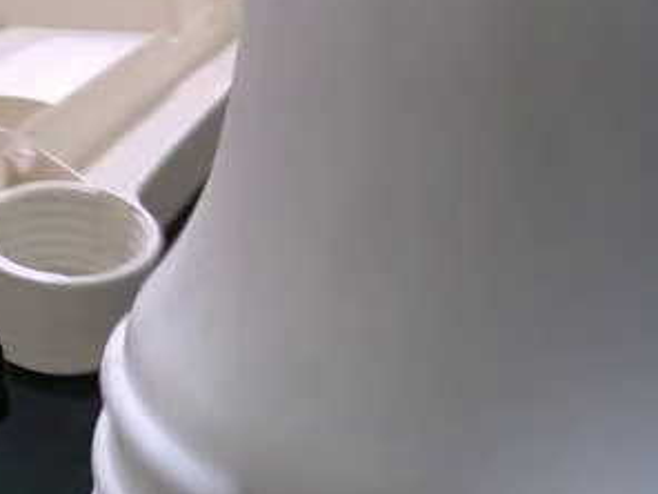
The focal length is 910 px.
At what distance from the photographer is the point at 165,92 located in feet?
1.180

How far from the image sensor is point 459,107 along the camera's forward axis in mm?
70

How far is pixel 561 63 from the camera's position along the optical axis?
8.0 centimetres

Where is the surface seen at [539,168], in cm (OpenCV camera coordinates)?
(1.6, -0.6, 7.0)

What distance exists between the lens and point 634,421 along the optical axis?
74 millimetres

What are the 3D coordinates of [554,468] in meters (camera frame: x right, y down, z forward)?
(0.017, 0.017, 0.071)

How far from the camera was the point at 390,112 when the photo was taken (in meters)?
0.071

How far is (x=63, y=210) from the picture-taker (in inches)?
10.24

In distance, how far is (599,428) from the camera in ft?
0.239

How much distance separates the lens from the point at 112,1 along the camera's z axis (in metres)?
0.472

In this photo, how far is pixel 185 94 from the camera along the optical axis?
0.361m

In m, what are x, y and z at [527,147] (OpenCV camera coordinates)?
(0.015, -0.007, 0.069)
